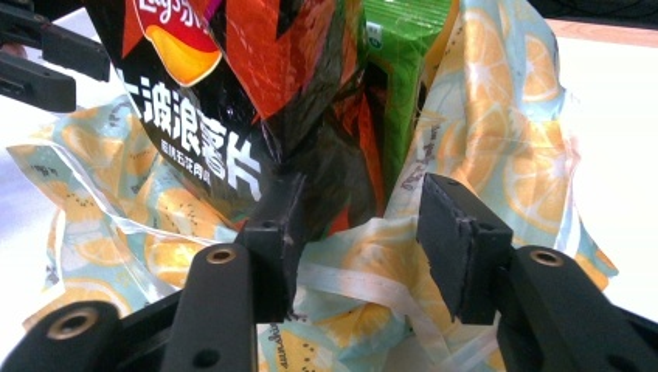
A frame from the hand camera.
Could you check which is nearer to the camera, the spot at pixel <498, 152> or the spot at pixel <20, 112>? That would be the spot at pixel <498, 152>.
Would the spot at pixel <460, 267> be more than 6 cm from the camera in this shot? (Y/N) Y
How far apart are the spot at pixel <239, 183> and the spot at pixel <498, 152> in real space, point to point? Report lengths in centimetres. That's roughly 10.2 cm.
Can you measure the spot at pixel <460, 267> to the spot at pixel <613, 33>? Report lengths in centimetres. Best guess: 46.7 cm.
